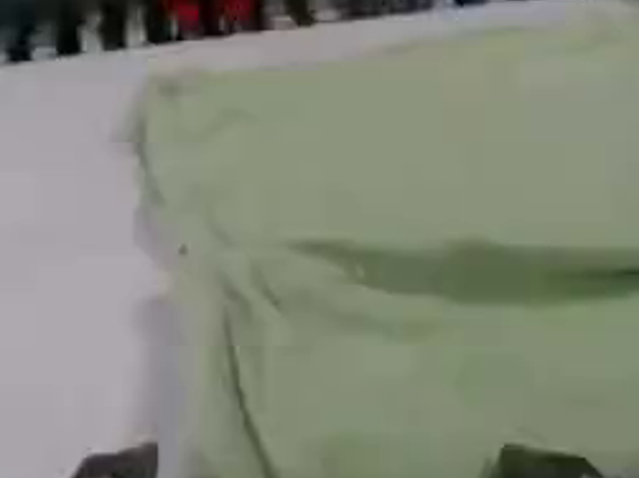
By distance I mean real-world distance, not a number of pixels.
the spot at pixel <52, 69> ↔ the spot at pixel <248, 397> distance - 0.34 m
the spot at pixel <403, 169> range from camera - 0.39 m
straight-line distance the spot at pixel <77, 163> to the spot at pixel <54, 143> - 0.03 m
camera range to the spot at pixel <54, 143> - 0.44 m
depth reading for the spot at pixel <332, 1> - 1.34 m
the spot at pixel <77, 163> camera depth - 0.42 m
